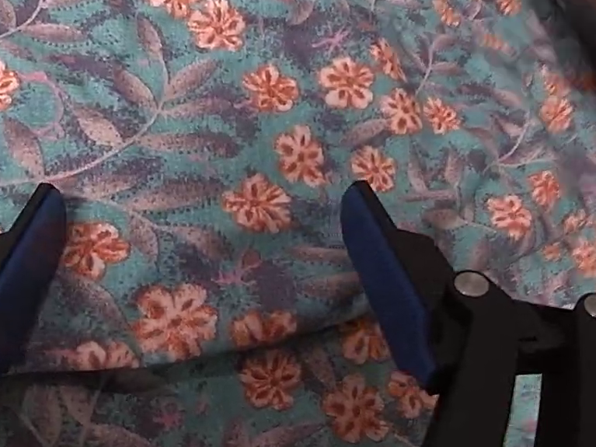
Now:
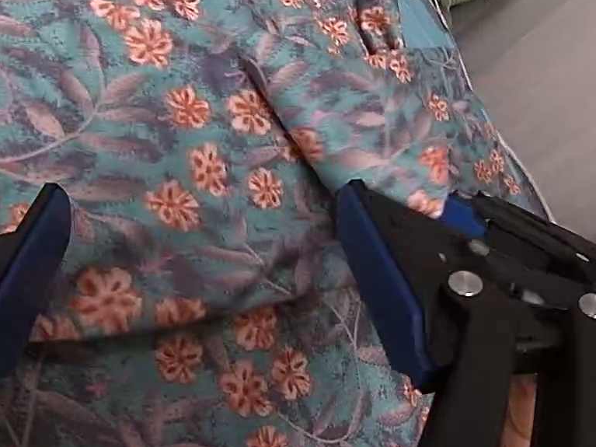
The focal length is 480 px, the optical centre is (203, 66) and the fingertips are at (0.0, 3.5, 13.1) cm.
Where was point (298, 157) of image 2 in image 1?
[409, 128]
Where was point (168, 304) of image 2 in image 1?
[248, 320]
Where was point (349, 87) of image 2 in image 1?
[465, 39]
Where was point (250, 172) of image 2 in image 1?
[352, 152]
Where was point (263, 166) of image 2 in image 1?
[368, 144]
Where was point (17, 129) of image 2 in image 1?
[69, 142]
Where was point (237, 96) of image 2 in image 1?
[328, 67]
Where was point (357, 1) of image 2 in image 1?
out of view
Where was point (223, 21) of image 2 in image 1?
out of view
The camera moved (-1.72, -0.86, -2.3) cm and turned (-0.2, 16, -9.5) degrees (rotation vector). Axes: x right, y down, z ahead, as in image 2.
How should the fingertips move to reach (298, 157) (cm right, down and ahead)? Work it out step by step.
Same point in image 1: (409, 128)
Lens distortion: too large to triangulate
Depth by eye ~ 18.9 cm
Right of the camera = (x - centre x) * depth / focal length = (298 - 203) * 18.9 / 480 = 3.7 cm
Down from the camera = (y - centre y) * depth / focal length = (157 - 66) * 18.9 / 480 = 3.6 cm
Offset = (right, down, depth) - fingertips = (3.7, 3.6, 18.9) - (0.0, 3.5, 13.1) = (3.7, 0.1, 5.8) cm
If I closed now, would that point be between the fingertips? no
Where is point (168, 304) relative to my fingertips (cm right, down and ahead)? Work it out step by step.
Same point in image 1: (248, 320)
Lens distortion: noticeable, but triangulation still works here
With the camera's turn undone = (248, 320) rotated by (0.2, -16, 9.5) degrees = (69, 317)
Shift in x = 69 - 168 = -99 px
Pixels from centre = 69 - 203 = -134 px
Depth = (focal length * move right - pixels from centre * move ahead) / shift = (480 * (-1.72) - (-134) * (-2.3)) / (-99) = (-825.6 - 308.2) / (-99) = -1133.8 / (-99) = 11.5 cm
Right of the camera ~ -0.9 cm
Down from the camera ~ 6.3 cm
Offset = (right, down, depth) - fingertips = (-0.9, 6.3, 11.5) - (0.0, 3.5, 13.1) = (-0.9, 2.8, -1.6) cm
If I closed now, would that point be between the fingertips? no
